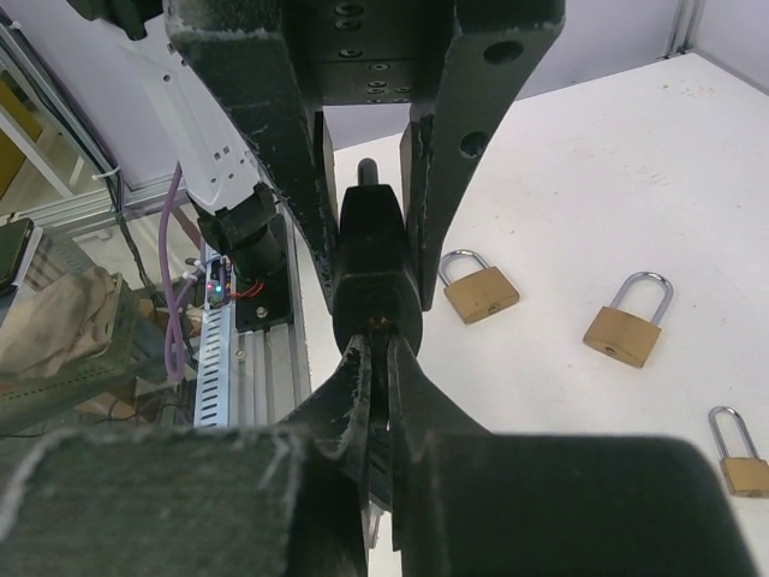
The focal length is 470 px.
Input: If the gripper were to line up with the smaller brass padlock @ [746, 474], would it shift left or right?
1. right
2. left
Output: 1. right
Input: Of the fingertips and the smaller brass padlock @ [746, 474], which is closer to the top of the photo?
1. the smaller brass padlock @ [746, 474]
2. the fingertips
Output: 2. the fingertips
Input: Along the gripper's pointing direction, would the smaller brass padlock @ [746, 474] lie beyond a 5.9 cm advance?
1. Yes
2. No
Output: 2. No
